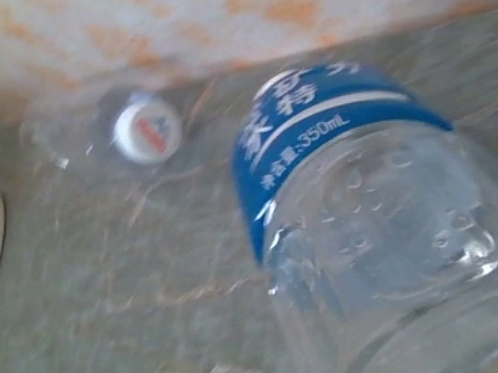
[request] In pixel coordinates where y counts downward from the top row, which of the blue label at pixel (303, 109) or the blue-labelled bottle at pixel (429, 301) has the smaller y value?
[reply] the blue label
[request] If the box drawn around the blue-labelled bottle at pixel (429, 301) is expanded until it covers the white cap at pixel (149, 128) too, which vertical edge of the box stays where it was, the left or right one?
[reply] right
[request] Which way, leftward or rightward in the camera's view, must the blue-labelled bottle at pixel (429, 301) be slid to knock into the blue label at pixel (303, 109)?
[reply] leftward
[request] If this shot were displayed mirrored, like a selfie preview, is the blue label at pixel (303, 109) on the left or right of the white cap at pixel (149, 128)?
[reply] left
